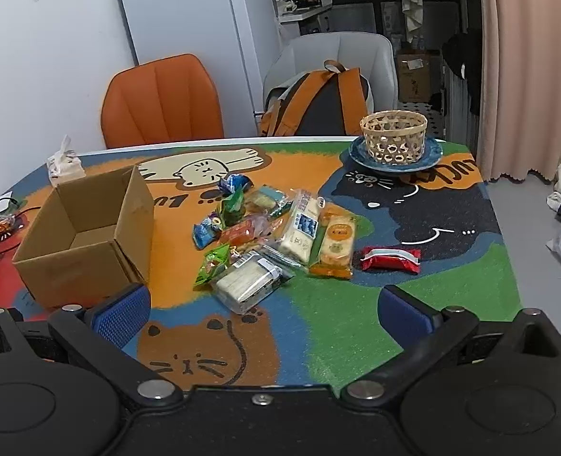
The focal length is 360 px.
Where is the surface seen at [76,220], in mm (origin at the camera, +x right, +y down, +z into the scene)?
(-347, -8, 539)

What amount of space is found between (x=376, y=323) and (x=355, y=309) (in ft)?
0.096

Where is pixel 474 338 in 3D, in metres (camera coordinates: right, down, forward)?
(0.051, 0.030, 0.080)

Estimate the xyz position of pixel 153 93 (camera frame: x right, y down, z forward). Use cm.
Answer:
(-49.2, -51.9, 126.0)

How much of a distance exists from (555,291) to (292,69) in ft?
4.269

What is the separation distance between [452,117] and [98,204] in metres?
1.832

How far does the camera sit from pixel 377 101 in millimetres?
931

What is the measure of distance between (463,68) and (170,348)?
72.38 inches

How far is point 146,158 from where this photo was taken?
79.4cm

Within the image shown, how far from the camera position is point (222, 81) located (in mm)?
1311

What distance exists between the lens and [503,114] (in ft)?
4.733

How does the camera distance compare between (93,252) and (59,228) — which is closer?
(93,252)

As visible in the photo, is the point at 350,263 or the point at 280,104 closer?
the point at 350,263

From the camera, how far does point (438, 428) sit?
0.153 ft

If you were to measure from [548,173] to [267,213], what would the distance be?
185.3 cm

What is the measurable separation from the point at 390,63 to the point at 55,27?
111.9cm

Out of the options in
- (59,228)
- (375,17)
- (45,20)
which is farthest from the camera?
(375,17)

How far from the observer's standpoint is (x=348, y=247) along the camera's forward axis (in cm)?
41.4

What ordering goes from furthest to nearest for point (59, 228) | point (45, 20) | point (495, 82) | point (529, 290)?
point (495, 82)
point (529, 290)
point (45, 20)
point (59, 228)

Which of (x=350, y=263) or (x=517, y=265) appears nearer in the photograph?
(x=350, y=263)

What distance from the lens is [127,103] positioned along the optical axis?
4.058 feet

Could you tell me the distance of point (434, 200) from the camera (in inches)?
19.51

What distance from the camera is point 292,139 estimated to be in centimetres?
74.8
